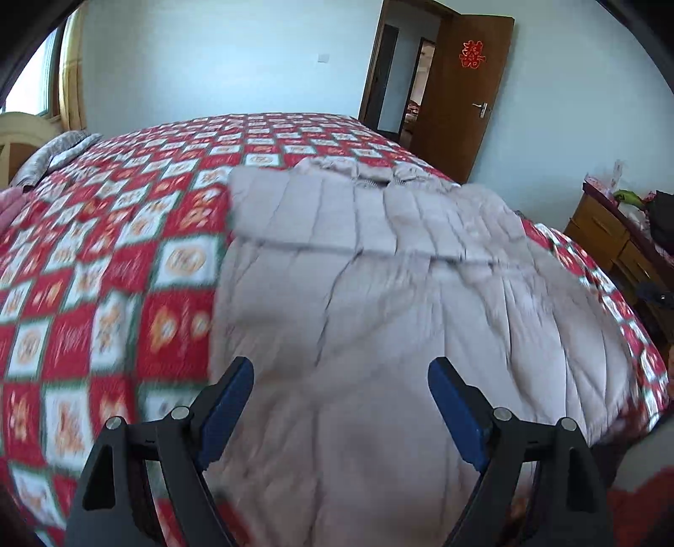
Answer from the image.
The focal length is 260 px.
Query: How far into the scene is the pale quilted coat at (379, 303), counting from the camera, in centimeters?
Result: 22.0 centimeters
Query: What distance separates the point at (192, 245) from the camera, in centimeters?
Result: 27.7 centimeters
Query: At what distance from the camera does the point at (554, 234) appear, in centimeters?
Result: 48.6 centimeters
Query: Q: distance between the point at (398, 326) and the pale quilted coat at (379, 303), in centimeters?
Result: 2.7 centimeters
